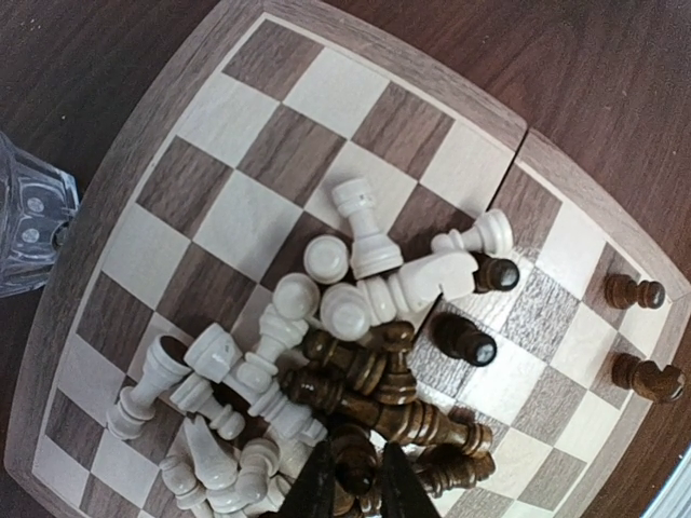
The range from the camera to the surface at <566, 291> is 13.5 cm.
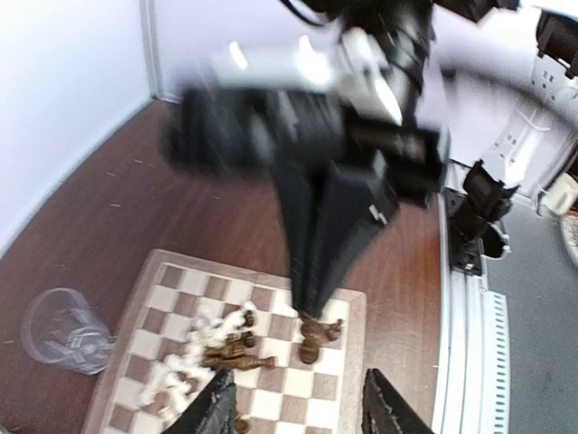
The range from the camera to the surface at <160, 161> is 52.3 cm.
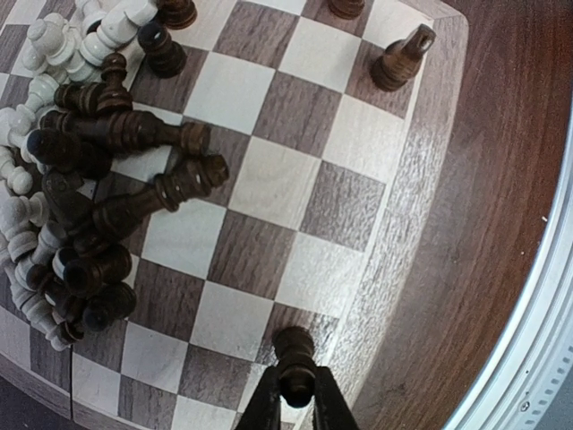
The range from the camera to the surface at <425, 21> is 12.0 cm.
